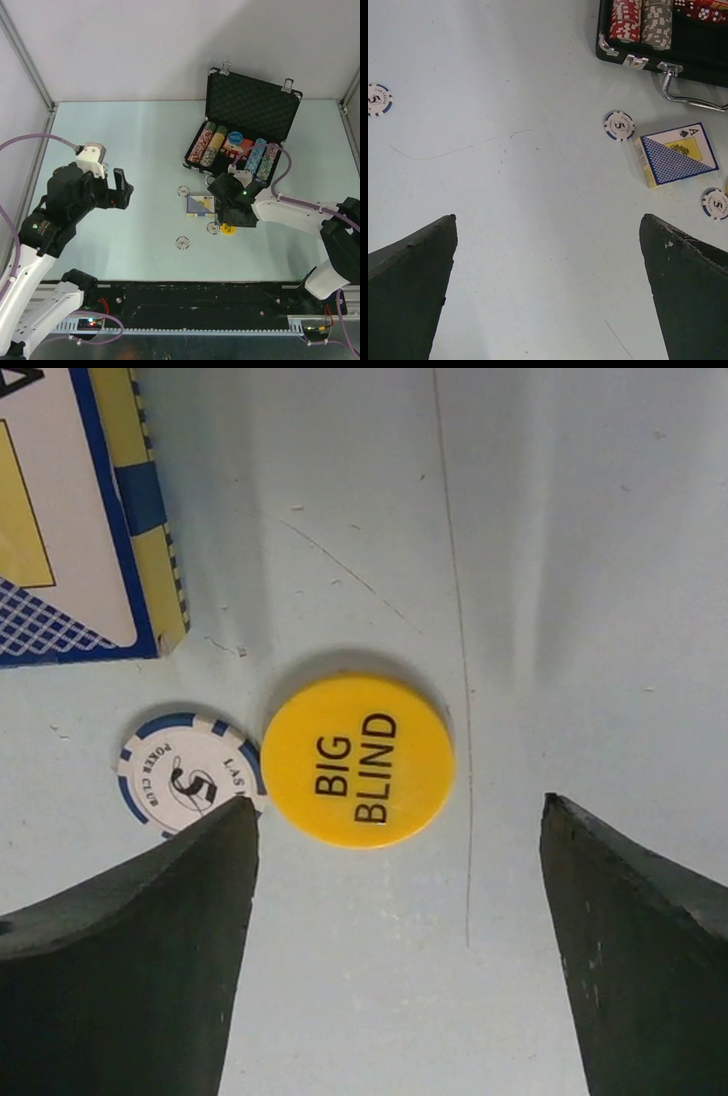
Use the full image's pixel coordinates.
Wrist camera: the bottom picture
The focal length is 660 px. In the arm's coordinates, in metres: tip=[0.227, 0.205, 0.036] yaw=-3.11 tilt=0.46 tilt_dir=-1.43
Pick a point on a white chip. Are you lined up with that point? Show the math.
White chip: at (188, 772)
Spot straight below the gripper: (404, 764)
Error right in the picture: about -0.057 m
Error up in the picture: about -0.004 m
Picture right, in the arm's axes = (cos(yaw), sin(yaw)) = (cos(-3.11), sin(-3.11)) = (-1.000, -0.032)
Picture up, in the arm's axes = (-sin(yaw), cos(yaw)) = (0.032, -1.000)
Move = error right * picture right + error up * picture up = -0.057 * (-1.000, -0.032) + (-0.004) * (0.032, -1.000) = (0.057, 0.006) m
Goal = tip + move = (0.227, 0.205) + (0.057, 0.006) = (0.284, 0.211) m
Length of the move = sqrt(0.057^2 + 0.006^2) = 0.057 m
Lined up (within 0.02 m)? 0.057 >= 0.02, so no
